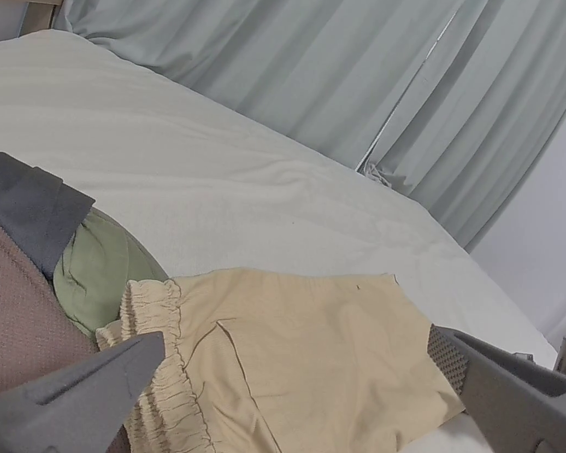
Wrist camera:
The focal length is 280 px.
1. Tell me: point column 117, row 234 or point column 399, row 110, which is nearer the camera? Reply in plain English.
Point column 117, row 234 is nearer the lens.
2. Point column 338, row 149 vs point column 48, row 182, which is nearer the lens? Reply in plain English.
The nearer one is point column 48, row 182.
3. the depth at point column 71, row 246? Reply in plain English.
That's 188 mm.
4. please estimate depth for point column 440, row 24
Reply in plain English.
The camera is 975 mm from point column 440, row 24.
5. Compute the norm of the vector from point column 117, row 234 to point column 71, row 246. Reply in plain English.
About 48 mm.
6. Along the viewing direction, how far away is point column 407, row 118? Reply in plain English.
About 1262 mm from the camera.
